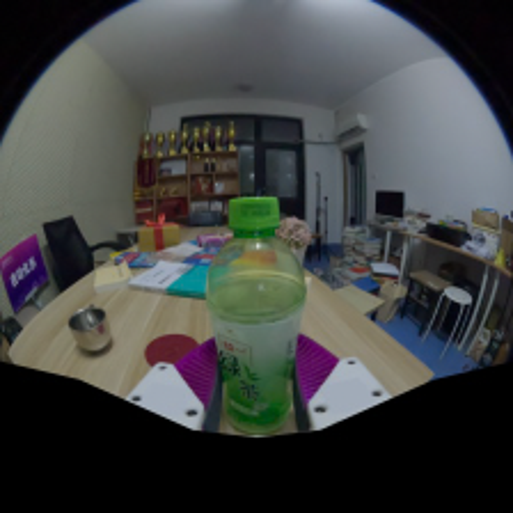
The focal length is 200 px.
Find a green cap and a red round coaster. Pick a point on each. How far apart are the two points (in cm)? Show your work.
Green cap: at (255, 216), depth ≈ 9.6 cm
Red round coaster: at (172, 351), depth ≈ 25.0 cm
Difference in the image plane ≈ 20.2 cm
Depth difference = 25.0 - 9.6 = 15.4 cm
Straight-line distance = √(difference in the image plane² + depth difference²) = √(20.2² + 15.4²) = 25.4 cm
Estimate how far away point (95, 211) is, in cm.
175.1
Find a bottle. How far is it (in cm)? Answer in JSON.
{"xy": [257, 321], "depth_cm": 8.7}
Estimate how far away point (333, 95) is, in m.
2.558
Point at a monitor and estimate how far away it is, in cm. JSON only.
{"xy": [392, 204], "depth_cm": 203.1}
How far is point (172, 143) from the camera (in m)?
2.851
